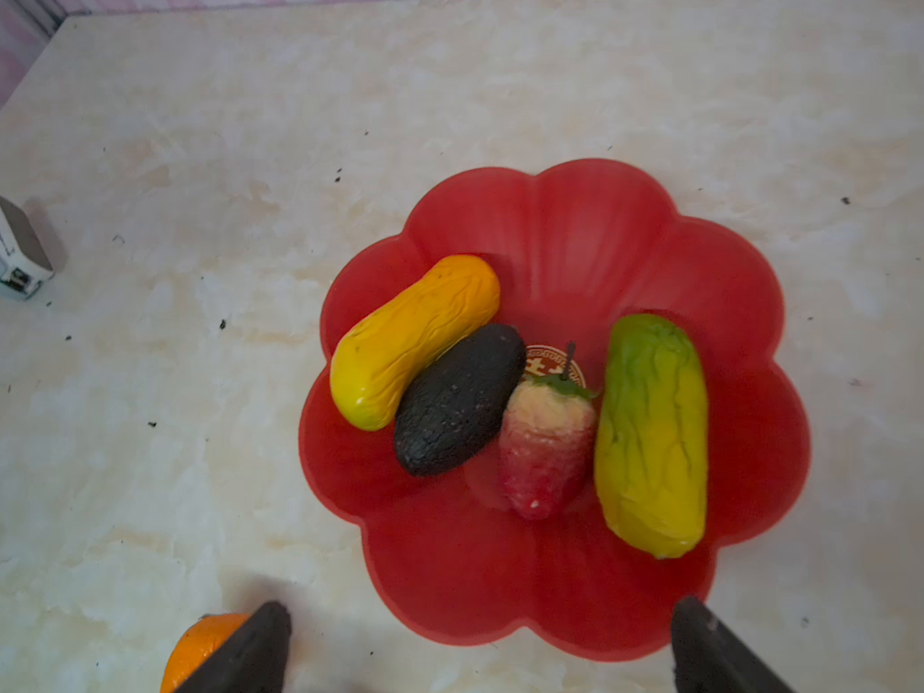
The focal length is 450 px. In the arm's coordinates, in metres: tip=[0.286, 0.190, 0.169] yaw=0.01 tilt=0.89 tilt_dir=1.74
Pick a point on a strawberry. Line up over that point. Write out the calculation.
Strawberry: at (548, 424)
Where the gripper would land: (521, 599)
Gap right in the picture: about 0.017 m
Gap up in the picture: about 0.072 m
Picture right, in the arm's axes = (cos(yaw), sin(yaw)) = (cos(0.01), sin(0.01)) = (1.000, 0.010)
Picture up, in the arm's axes = (-sin(yaw), cos(yaw)) = (-0.010, 1.000)
Move = gap right * picture right + gap up * picture up = 0.017 * (1.000, 0.010) + 0.072 * (-0.010, 1.000) = (0.016, 0.072) m
Goal = tip + move = (0.286, 0.190) + (0.016, 0.072) = (0.302, 0.262) m
Length of the move = sqrt(0.016^2 + 0.072^2) = 0.074 m
Lined up already (within 0.02 m)? 0.074 >= 0.02, so no
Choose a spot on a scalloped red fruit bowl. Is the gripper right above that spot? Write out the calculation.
Scalloped red fruit bowl: at (583, 237)
Where the gripper would land: (521, 599)
Gap right in the picture: about 0.046 m
Gap up in the picture: about 0.193 m
Picture right, in the arm's axes = (cos(yaw), sin(yaw)) = (cos(0.01), sin(0.01)) = (1.000, 0.010)
Picture up, in the arm's axes = (-sin(yaw), cos(yaw)) = (-0.010, 1.000)
Move = gap right * picture right + gap up * picture up = 0.046 * (1.000, 0.010) + 0.193 * (-0.010, 1.000) = (0.044, 0.193) m
Goal = tip + move = (0.286, 0.190) + (0.044, 0.193) = (0.330, 0.383) m
Length of the move = sqrt(0.044^2 + 0.193^2) = 0.198 m
Lined up (within 0.02 m)? 0.198 >= 0.02, so no
